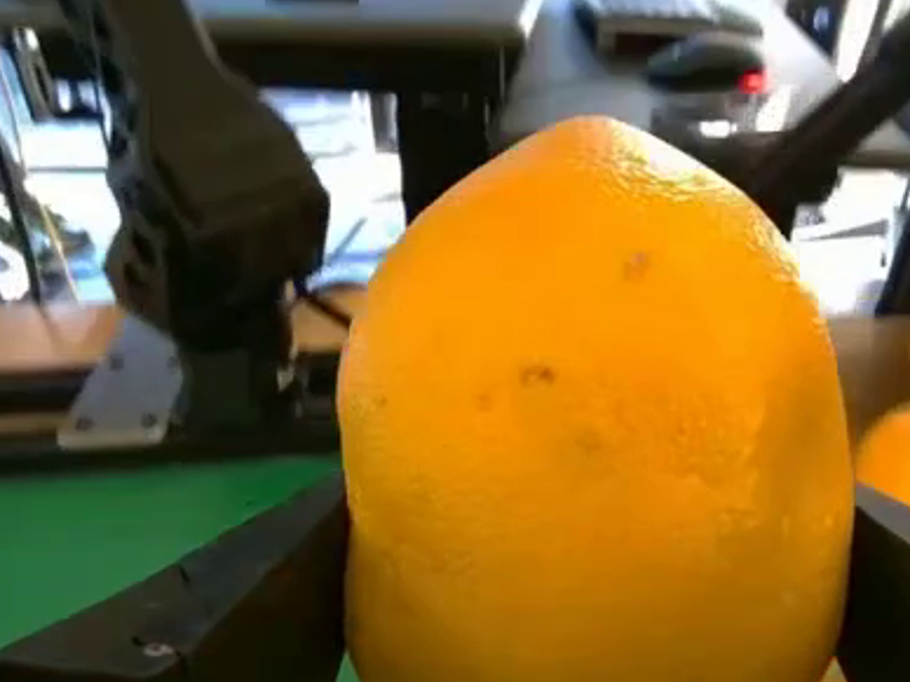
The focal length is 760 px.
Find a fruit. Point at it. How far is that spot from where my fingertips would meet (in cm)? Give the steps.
Where the fingertips would meet: at (595, 506), depth ≈ 11.0 cm
Fruit: at (599, 455), depth ≈ 8.0 cm
Ahead = object depth - fingertip depth = 8.0 - 11.0 = -3.0 cm
Right of the fingertips ≈ -0.2 cm
Down from the fingertips ≈ -1.0 cm
Total distance = √(ahead² + right² + down²) = √((-3.0)² + (-0.2)² + (-1.0)²) = 3.2 cm
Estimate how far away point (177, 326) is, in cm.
33.0
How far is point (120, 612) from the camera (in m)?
0.064
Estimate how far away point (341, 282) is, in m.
0.528
